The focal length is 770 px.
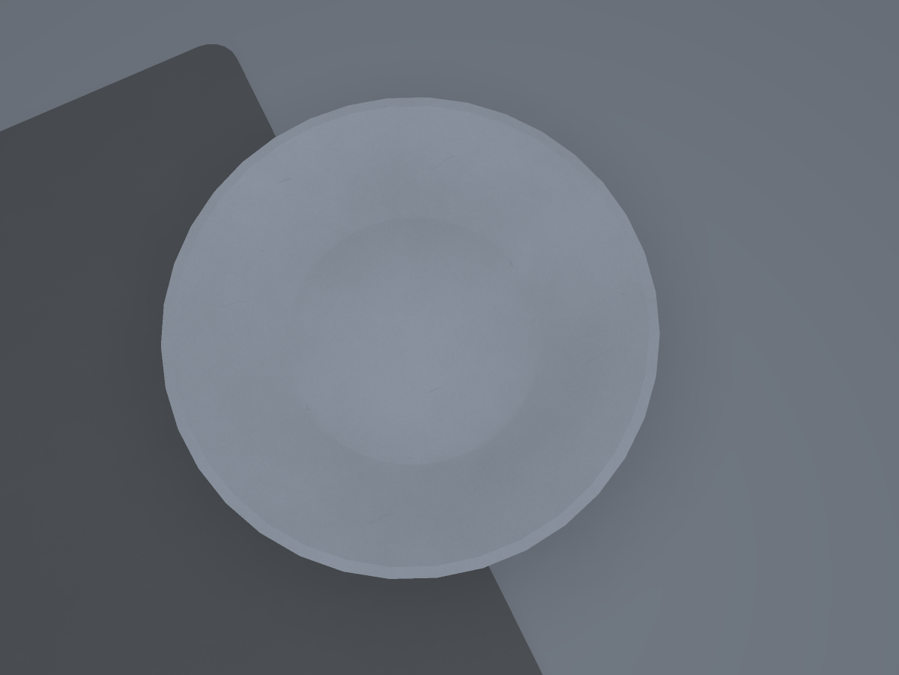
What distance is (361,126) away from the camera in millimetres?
235

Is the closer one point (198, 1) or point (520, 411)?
point (520, 411)

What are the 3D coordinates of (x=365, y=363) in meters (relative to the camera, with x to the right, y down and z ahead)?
(-0.025, 0.008, 0.234)

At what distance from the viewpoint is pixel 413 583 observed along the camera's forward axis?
222mm

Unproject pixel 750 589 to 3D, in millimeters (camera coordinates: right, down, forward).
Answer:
(87, 73, 222)

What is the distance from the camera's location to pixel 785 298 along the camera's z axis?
0.243 metres

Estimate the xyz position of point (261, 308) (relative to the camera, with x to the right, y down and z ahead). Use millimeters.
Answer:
(-57, -9, 234)

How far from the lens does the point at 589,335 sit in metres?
0.228

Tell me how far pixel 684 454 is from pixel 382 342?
0.320 ft

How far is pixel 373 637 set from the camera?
219mm

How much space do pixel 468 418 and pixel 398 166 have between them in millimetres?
82

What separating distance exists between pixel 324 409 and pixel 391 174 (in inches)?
3.01

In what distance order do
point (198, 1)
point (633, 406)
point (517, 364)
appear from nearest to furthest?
point (633, 406) < point (517, 364) < point (198, 1)

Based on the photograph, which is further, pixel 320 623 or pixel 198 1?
pixel 198 1

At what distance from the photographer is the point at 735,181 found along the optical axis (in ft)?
0.832

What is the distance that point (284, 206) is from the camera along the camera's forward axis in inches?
9.30

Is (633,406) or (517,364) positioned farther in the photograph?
(517,364)

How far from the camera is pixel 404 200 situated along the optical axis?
245 mm

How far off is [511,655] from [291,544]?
70 mm

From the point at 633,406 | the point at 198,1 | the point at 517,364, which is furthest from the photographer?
the point at 198,1

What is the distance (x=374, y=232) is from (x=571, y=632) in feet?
0.440

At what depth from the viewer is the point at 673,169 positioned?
255 millimetres
